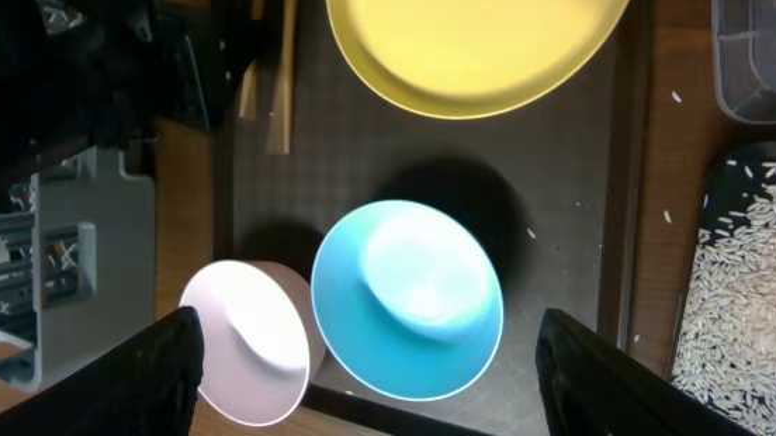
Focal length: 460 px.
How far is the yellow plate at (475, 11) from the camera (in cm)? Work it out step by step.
Actual size ≈ 17.0 cm
Edge pixels: (332, 24), (615, 24)
Size in pixels = 615 − 332 = 283 px
Distance from the camera = focal length × actual size / size in pixels = 460 × 17.0 / 283 = 27.6 cm
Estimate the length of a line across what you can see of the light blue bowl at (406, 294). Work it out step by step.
Actual size ≈ 11.8 cm
Edge pixels: (361, 209), (453, 392)
Size in pixels = √((453 − 361)² + (392 − 209)²) = 205 px
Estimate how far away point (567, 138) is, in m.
0.268
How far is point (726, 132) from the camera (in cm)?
23.6
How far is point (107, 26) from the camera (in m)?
0.237
